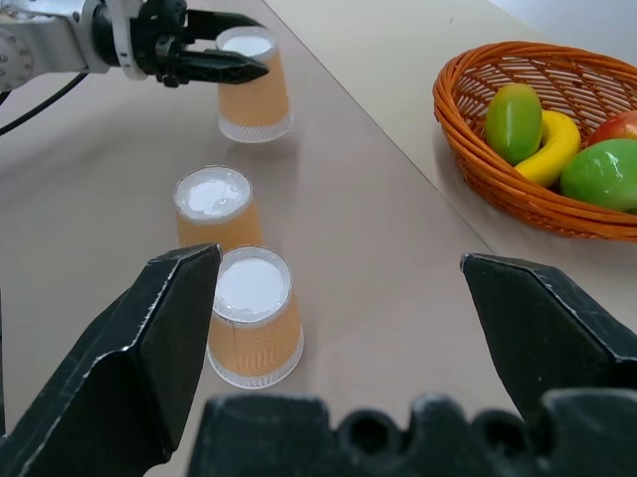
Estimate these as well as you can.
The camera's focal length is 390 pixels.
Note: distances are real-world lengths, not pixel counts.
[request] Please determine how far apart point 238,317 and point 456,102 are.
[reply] 337 mm.
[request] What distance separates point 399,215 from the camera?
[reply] 379 mm.
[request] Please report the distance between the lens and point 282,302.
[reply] 221 mm.
